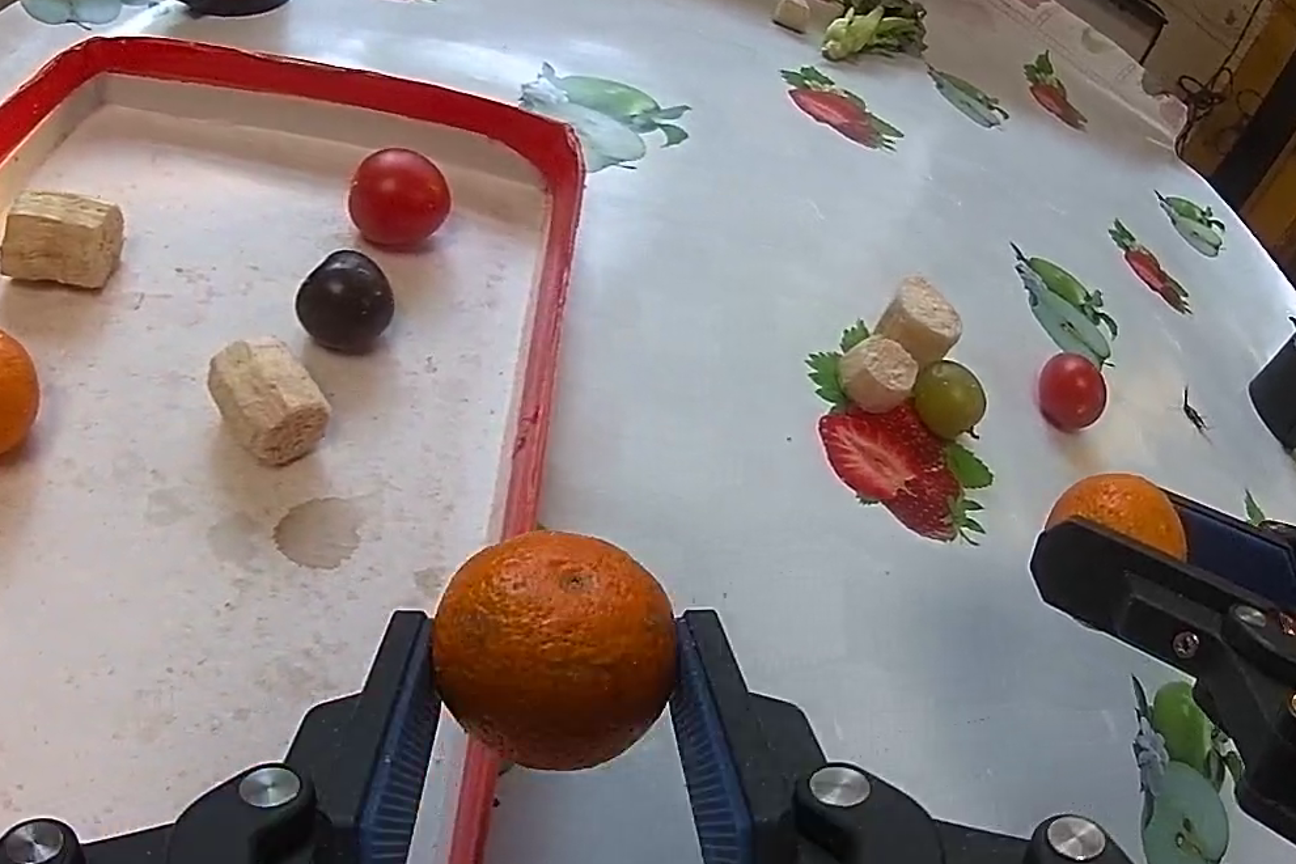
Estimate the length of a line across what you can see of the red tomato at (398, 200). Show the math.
Actual span ≈ 3.2 cm
Edge pixels: (352, 177), (443, 222)
Span in pixels = √((443 − 352)² + (222 − 177)²) = 102 px
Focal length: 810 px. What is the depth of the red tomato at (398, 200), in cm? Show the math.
Depth = focal length × actual span / span in pixels = 810 × 3.2 / 102 = 25.4 cm
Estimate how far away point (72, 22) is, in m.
0.30
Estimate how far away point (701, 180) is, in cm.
33.1
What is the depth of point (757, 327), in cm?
27.9
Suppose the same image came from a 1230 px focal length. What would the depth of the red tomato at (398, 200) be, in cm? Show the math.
Depth = focal length × actual span / span in pixels = 1230 × 3.2 / 102 = 38.6 cm
